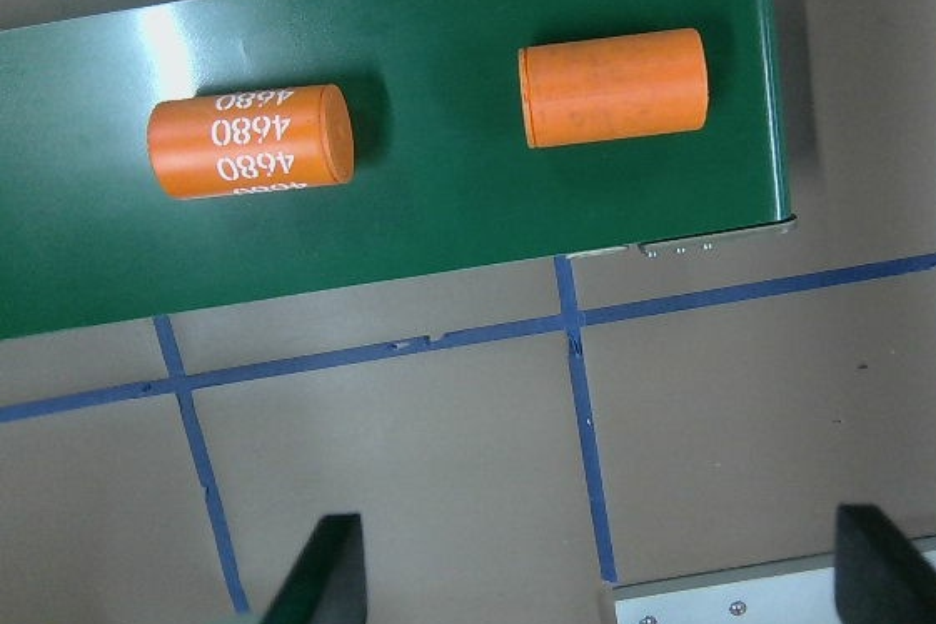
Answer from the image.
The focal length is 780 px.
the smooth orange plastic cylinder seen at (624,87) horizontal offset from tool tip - 1.0 in right
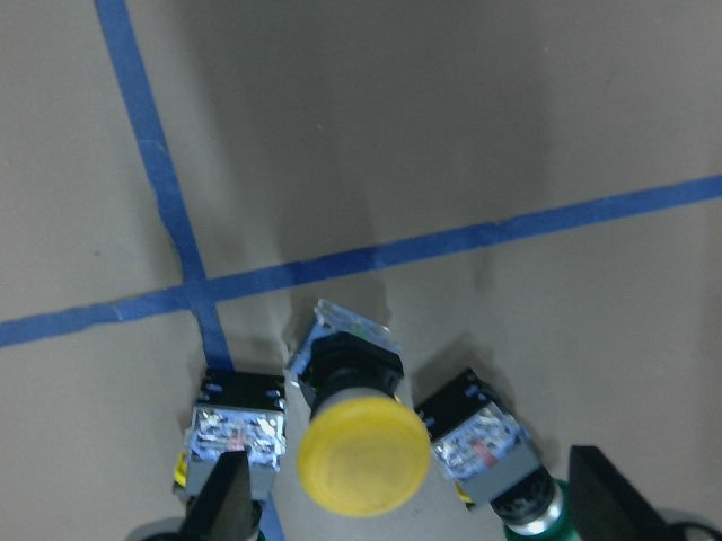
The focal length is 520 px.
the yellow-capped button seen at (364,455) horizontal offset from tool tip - 0.5 in left
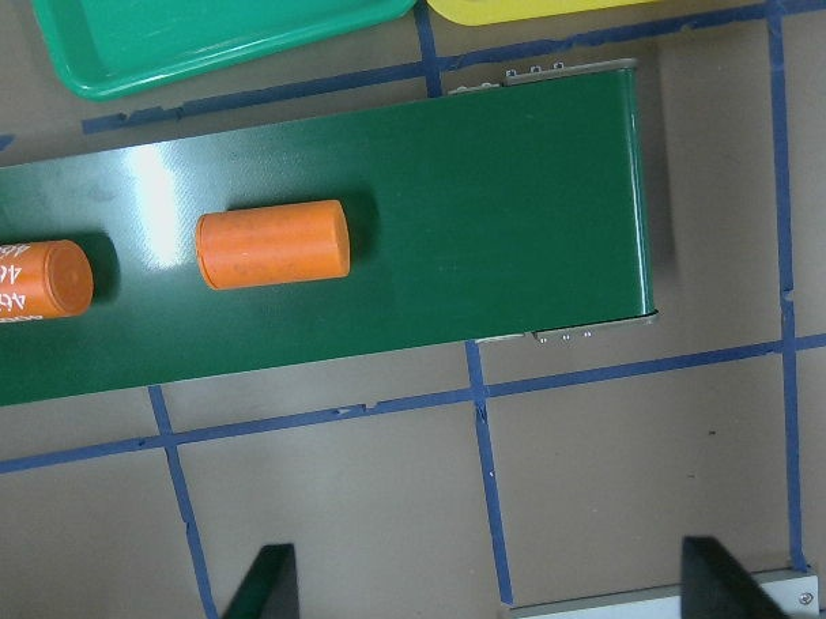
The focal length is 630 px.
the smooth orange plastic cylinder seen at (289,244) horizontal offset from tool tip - 3.8 in left
